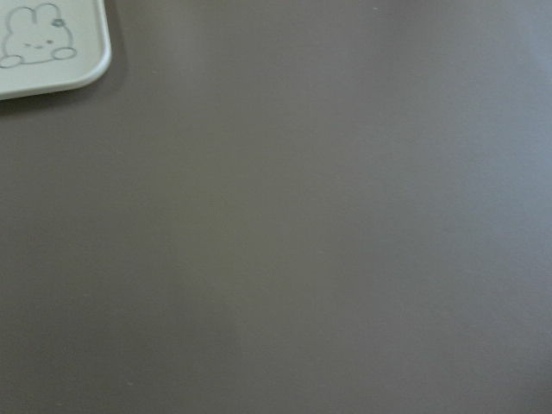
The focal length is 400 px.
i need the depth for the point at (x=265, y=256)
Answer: 27.6 centimeters
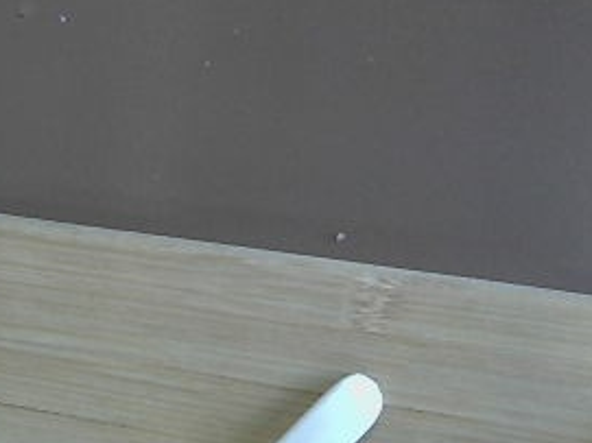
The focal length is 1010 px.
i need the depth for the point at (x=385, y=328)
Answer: 32.2 centimeters
